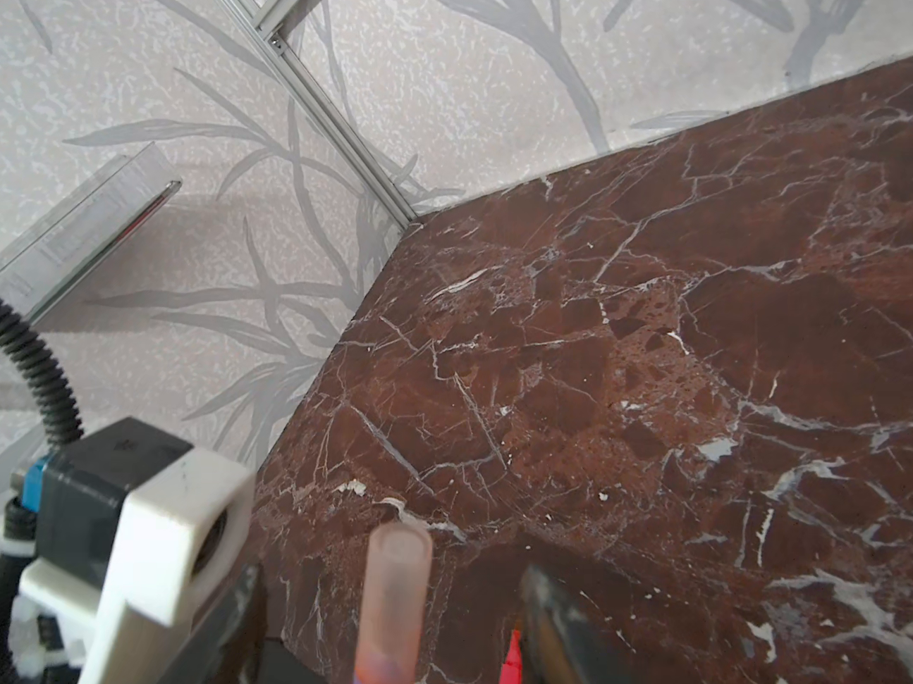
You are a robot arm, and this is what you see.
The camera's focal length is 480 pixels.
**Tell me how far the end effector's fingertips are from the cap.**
about 2.1 cm

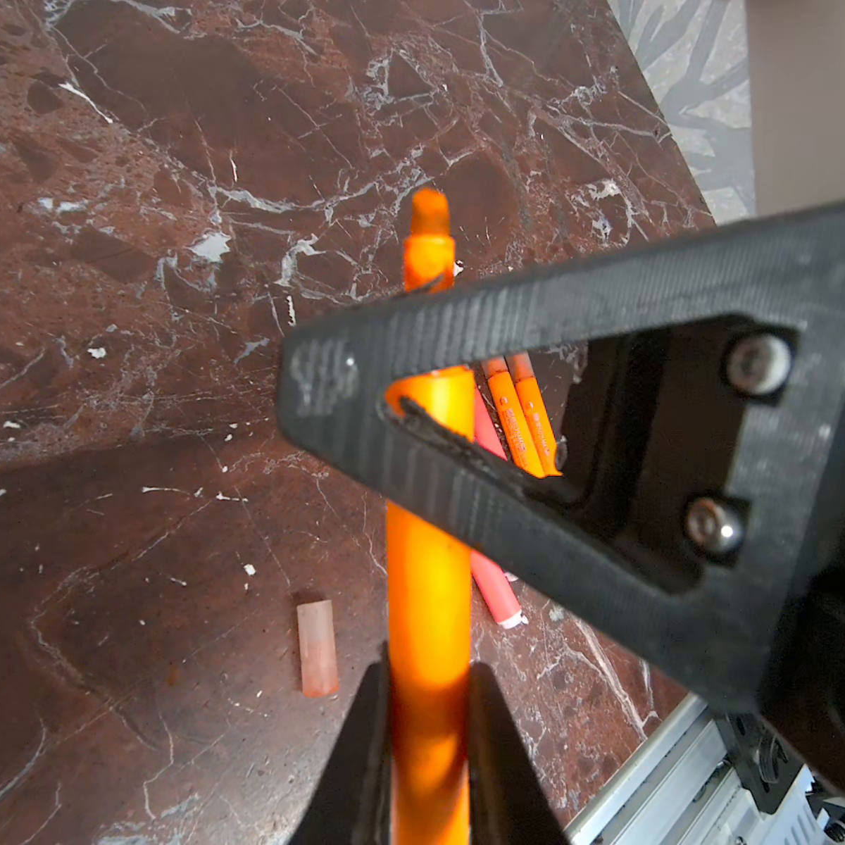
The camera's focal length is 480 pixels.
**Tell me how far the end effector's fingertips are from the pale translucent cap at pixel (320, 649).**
about 13.2 cm

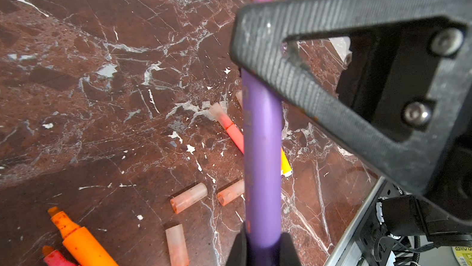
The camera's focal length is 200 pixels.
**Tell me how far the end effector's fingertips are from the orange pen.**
about 15.4 cm

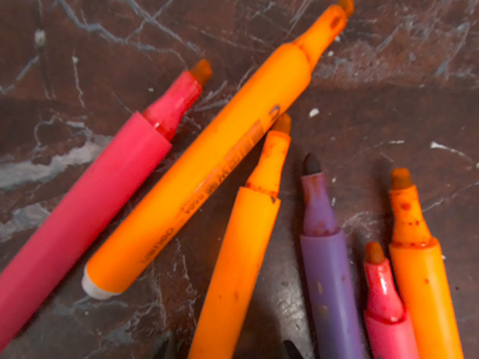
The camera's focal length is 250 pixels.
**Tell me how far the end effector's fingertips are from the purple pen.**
about 4.4 cm

